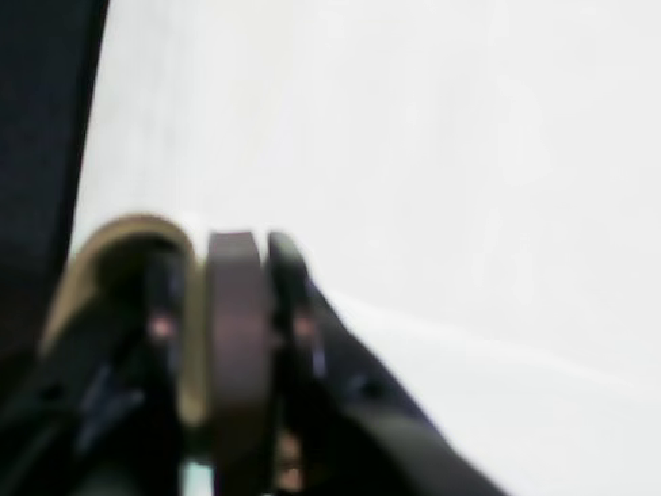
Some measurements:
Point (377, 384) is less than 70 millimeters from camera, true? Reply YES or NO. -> NO
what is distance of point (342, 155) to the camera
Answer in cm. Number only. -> 20.9
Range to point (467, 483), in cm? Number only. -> 7.3
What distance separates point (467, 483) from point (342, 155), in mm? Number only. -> 145
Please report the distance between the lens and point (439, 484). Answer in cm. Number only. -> 7.2
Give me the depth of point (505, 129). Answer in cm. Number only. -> 23.5
